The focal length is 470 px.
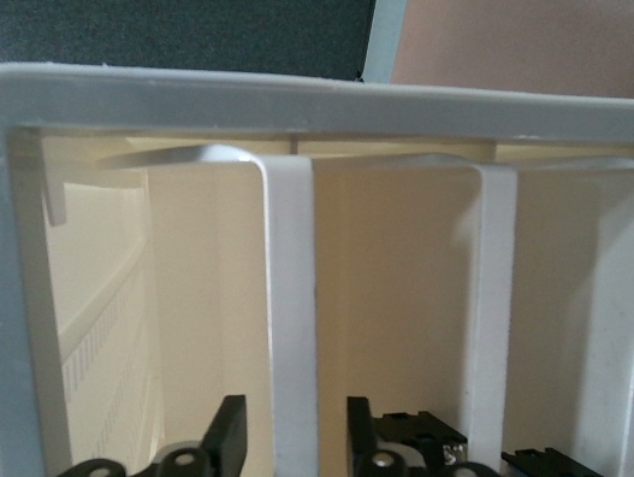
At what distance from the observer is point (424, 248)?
168 millimetres

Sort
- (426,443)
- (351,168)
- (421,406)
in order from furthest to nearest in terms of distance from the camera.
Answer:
(421,406) > (426,443) > (351,168)

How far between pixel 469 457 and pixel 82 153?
0.16m

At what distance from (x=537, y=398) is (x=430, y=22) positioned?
0.41 m

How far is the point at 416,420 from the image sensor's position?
0.18 metres

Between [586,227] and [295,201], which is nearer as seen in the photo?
[295,201]

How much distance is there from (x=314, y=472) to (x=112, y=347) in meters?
0.13

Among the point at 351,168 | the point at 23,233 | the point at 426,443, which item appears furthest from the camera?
the point at 426,443

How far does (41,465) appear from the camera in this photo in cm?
10.8

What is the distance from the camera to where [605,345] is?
0.18 m

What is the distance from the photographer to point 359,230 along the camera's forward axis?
7.32 inches

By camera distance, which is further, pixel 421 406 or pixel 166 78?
pixel 421 406

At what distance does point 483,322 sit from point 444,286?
2.1cm

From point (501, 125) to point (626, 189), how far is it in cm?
7.1

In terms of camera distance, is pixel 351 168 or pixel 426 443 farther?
pixel 426 443

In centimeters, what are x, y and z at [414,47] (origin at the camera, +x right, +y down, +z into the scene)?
(10.9, -21.3, 53.0)

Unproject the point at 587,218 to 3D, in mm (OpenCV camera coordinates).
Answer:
(107, -8, 182)

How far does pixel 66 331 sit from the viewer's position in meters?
0.13

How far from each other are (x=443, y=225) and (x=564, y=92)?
22.5 centimetres

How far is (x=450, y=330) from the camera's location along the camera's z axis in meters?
0.16

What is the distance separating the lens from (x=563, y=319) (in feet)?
0.65

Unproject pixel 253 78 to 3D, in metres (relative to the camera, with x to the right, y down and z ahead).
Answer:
(-0.015, -0.037, 0.110)

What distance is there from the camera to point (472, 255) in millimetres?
145
